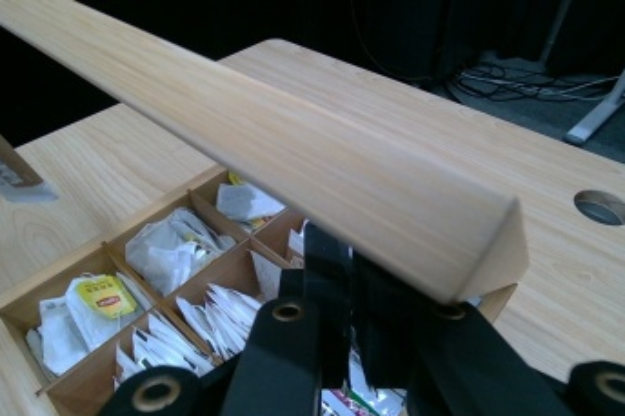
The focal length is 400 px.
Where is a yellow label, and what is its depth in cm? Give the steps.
Position in the image: (102, 291)
Edges: (91, 308), (122, 285)
Apparent size = √((122 − 91)² + (308 − 285)²) = 39 px
True size ≈ 2.3 cm
Depth = focal length × true size ÷ apparent size = 400 × 2.3 ÷ 39 = 23.6 cm
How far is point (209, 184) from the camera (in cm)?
30.5
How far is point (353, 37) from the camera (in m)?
1.702
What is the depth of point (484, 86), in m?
1.887
